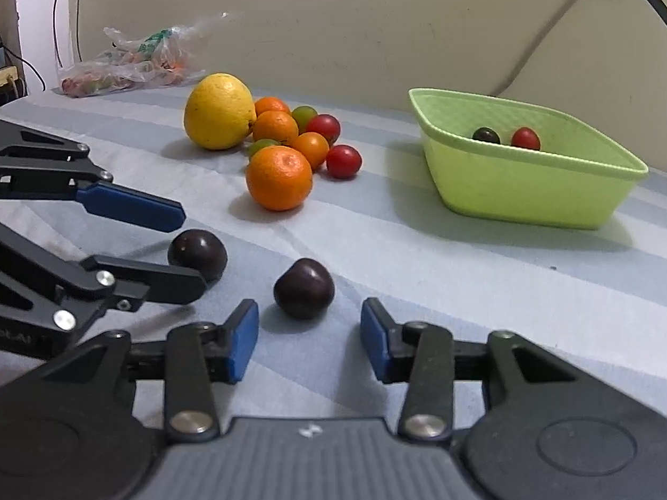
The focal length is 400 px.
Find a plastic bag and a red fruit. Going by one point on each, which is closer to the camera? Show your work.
Plastic bag: pixel (159, 59), depth ~ 59.1 cm
Red fruit: pixel (342, 160), depth ~ 27.2 cm
Depths: 27.2 < 59.1
Answer: red fruit
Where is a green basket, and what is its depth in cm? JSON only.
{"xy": [581, 175], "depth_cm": 19.5}
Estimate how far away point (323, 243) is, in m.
0.206
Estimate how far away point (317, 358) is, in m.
0.140
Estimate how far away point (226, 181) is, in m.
0.272
